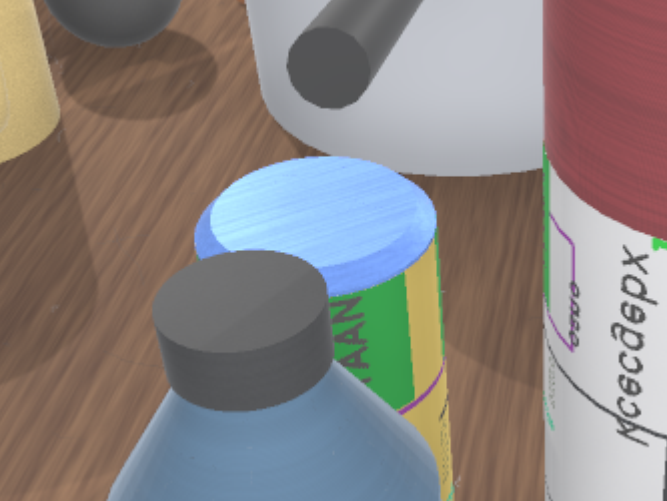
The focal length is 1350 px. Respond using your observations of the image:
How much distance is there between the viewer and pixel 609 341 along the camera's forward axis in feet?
0.87

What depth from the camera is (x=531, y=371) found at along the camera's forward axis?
0.46 metres

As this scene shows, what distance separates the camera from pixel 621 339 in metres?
0.26

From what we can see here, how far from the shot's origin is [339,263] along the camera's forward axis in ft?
0.93

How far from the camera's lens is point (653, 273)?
0.25 metres

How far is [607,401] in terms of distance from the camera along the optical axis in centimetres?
27.5

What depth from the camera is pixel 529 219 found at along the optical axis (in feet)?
1.75

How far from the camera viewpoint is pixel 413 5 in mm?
413

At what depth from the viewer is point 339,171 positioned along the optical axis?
314 millimetres
